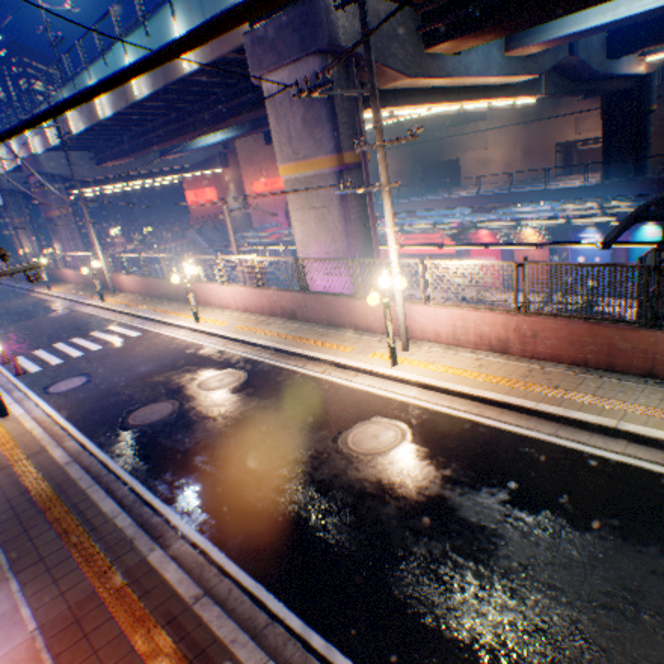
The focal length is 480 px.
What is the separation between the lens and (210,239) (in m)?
51.7

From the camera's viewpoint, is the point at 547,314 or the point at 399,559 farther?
the point at 547,314

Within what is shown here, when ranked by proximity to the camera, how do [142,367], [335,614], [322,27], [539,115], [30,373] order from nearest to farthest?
[335,614] < [322,27] < [142,367] < [30,373] < [539,115]

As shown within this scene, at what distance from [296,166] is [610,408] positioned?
12337mm

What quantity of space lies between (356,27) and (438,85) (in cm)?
550

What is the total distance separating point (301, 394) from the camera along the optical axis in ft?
38.4

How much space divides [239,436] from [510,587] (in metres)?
6.24

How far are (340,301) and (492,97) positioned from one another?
46.0ft

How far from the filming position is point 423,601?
5650 mm

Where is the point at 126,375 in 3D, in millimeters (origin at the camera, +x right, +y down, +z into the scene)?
(-6475, 1385, 15279)

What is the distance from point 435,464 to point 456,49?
15.1 metres

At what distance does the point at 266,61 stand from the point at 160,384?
10.7 m

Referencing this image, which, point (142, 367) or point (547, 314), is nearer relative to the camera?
point (547, 314)

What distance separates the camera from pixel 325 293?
15.2 metres

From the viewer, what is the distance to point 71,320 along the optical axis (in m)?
24.6

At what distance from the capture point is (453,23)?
15439 millimetres

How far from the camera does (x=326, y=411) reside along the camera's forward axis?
35.0 feet

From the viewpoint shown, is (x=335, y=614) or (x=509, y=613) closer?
(x=509, y=613)

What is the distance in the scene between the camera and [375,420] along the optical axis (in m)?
9.92

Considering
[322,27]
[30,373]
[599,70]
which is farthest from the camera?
[599,70]

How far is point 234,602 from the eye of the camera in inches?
240

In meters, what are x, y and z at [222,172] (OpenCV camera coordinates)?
(-11.18, -16.23, 50.37)

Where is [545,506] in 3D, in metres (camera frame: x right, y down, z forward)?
(3.06, 2.50, 6.77)
